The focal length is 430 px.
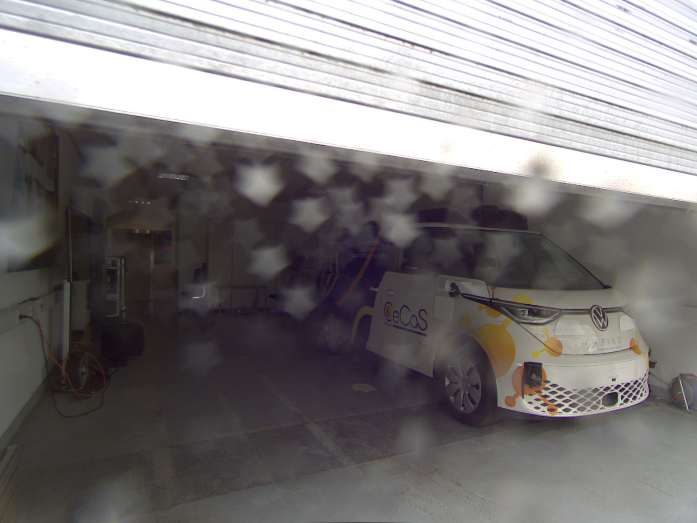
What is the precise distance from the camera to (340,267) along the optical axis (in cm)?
629

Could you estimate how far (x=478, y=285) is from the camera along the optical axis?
3.75 meters

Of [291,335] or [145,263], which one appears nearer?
[291,335]

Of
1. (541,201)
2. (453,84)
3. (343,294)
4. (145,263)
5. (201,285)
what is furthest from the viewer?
(145,263)

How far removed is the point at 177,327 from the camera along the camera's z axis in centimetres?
1134

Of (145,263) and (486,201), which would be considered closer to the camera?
(486,201)

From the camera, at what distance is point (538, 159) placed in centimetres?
123

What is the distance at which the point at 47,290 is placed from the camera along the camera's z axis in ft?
15.8

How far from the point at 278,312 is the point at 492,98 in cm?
1038

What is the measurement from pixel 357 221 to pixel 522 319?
9.42ft

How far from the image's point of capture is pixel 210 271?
11.3m

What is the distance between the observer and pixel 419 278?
14.7ft

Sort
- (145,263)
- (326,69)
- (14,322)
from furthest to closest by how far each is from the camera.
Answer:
(145,263)
(14,322)
(326,69)

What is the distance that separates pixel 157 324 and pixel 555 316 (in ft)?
43.7

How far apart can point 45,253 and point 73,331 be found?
3.62 m

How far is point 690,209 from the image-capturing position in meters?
1.77

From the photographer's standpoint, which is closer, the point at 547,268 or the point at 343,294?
the point at 547,268

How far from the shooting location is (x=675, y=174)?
1.70 metres

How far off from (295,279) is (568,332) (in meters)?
8.65

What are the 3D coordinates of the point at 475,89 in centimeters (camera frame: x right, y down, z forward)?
(33, -43, 112)

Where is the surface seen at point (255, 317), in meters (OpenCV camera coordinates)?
(-2.51, 1.45, 11.76)

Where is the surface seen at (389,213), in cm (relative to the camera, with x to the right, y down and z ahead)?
(10, -12, 108)

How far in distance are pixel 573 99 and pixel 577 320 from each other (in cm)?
265
